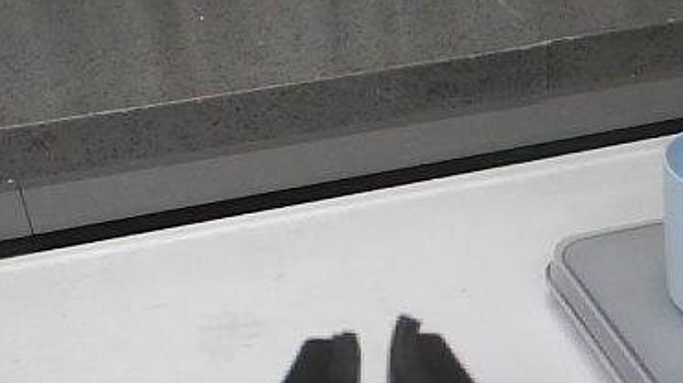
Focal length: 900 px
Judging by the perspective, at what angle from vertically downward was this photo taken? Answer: Around 59 deg.
